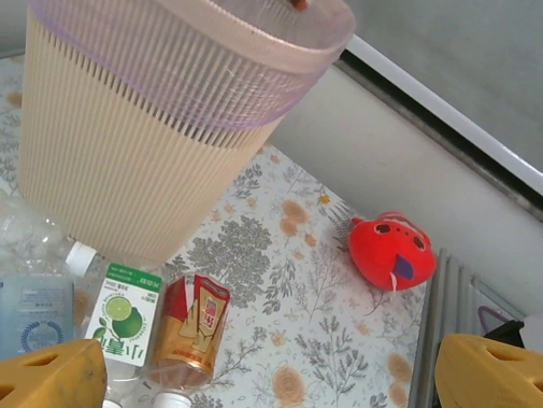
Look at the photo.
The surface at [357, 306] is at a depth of 597 mm.
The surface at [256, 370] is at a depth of 449 mm.
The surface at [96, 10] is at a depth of 260 mm.
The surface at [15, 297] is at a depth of 324 mm.
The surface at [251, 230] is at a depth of 589 mm.
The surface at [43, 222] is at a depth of 417 mm.
